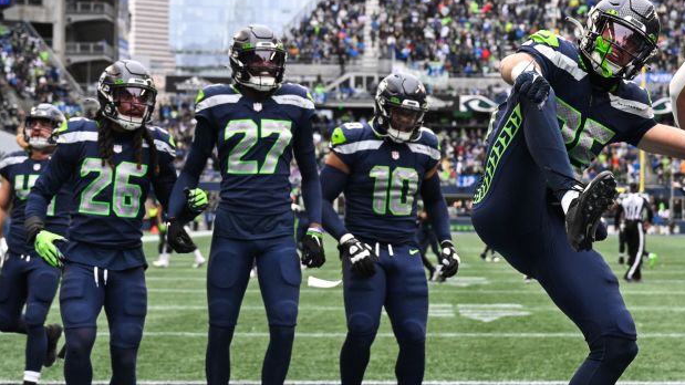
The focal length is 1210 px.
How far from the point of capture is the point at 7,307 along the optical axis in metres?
8.72

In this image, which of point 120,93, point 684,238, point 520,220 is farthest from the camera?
point 684,238

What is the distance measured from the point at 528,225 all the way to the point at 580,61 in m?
0.67

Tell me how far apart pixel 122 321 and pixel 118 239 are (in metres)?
0.41

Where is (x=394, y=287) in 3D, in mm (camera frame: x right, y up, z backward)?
(285, -518, -6628)

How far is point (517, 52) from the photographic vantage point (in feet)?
15.1

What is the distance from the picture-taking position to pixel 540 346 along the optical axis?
1110 cm

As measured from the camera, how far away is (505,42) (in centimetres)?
5034

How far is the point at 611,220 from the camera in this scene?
39.6 m

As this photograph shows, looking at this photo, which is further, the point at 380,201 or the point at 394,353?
the point at 394,353

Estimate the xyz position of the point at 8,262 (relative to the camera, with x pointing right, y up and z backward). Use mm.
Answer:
(-2348, -498, -8703)

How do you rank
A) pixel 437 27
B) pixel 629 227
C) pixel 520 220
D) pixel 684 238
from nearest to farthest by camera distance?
pixel 520 220, pixel 629 227, pixel 684 238, pixel 437 27

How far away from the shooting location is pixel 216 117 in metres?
6.24

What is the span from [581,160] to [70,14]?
5561cm

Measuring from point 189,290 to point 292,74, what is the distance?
3403 cm

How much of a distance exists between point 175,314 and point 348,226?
26.2 ft

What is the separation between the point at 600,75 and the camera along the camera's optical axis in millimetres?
4685

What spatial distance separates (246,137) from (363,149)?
0.84 m

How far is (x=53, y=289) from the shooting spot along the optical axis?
328 inches

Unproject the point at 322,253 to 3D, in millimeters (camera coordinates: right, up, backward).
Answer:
(-106, -329, -6510)

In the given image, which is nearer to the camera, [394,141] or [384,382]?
[394,141]

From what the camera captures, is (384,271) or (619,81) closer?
(619,81)

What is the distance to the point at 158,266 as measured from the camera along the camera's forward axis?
23721 millimetres
